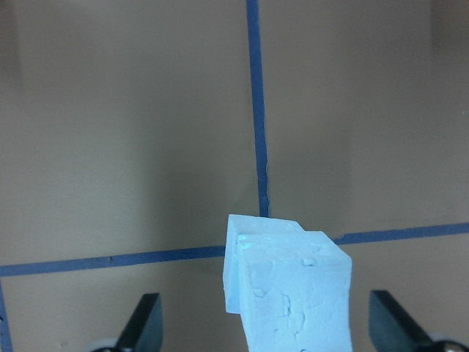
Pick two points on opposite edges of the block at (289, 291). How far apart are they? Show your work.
Actual span ≈ 6.5 cm
Edge pixels: (239, 292), (348, 291)
Span in the image = √((348 - 239)² + (292 - 291)²) = 109 px
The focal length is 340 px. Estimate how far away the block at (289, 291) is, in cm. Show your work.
Depth = focal length · actual span / span in the image = 340 · 6.5 / 109 = 20.3 cm
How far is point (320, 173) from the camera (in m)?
0.305
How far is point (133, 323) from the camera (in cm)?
11.7
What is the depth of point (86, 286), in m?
0.308
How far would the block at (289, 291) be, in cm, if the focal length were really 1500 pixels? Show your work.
Depth = focal length · actual span / span in the image = 1500 · 6.5 / 109 = 89.4 cm
